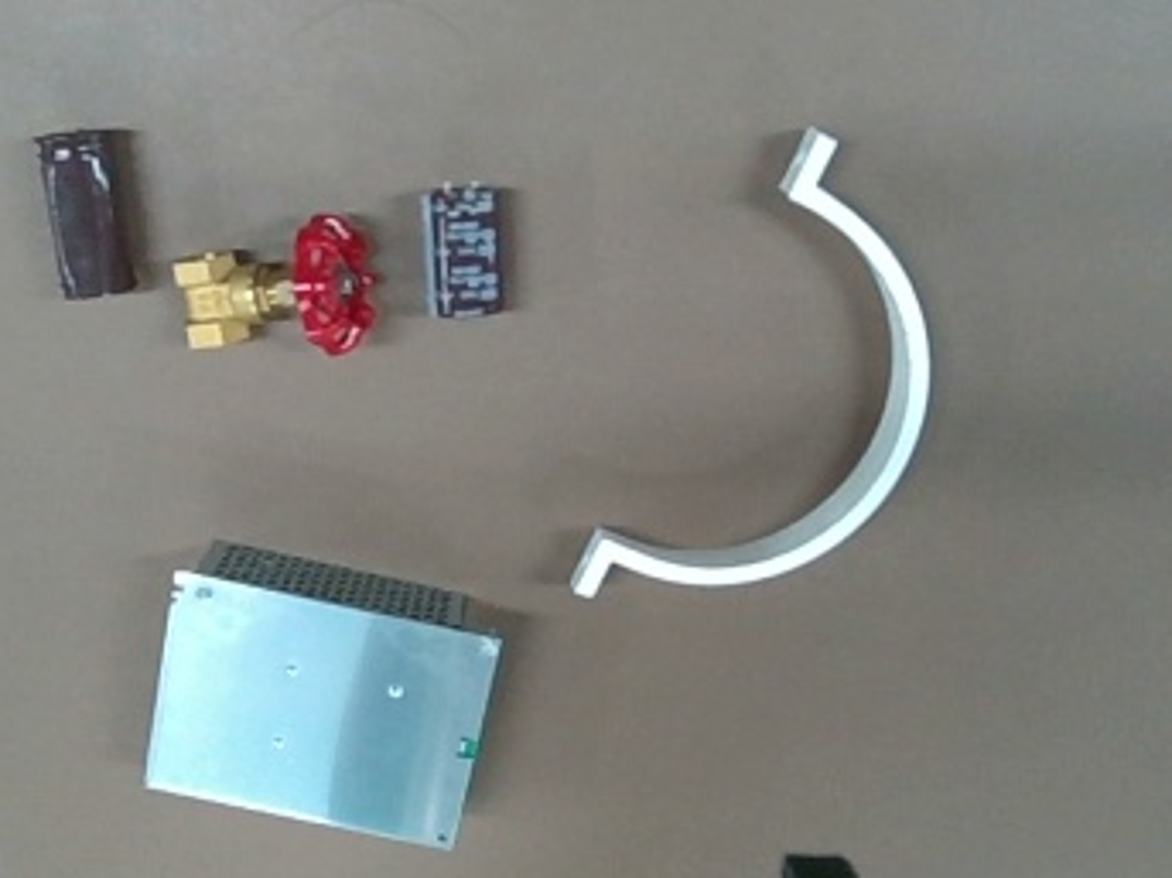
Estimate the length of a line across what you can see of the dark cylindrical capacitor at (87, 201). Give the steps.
Actual size: about 6.0 cm
Edge pixels: (81, 130), (97, 293)
Size in pixels = sqrt((97 - 81)^2 + (293 - 130)^2) = 164 px
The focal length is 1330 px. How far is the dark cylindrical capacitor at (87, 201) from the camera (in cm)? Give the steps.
Distance = focal length * actual size / size in pixels = 1330 * 6.0 / 164 = 48.7 cm
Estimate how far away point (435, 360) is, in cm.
52.7
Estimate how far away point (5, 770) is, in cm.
58.4
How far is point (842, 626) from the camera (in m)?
0.549
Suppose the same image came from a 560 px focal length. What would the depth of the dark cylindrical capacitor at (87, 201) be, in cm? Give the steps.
Distance = focal length * actual size / size in pixels = 560 * 6.0 / 164 = 20.5 cm
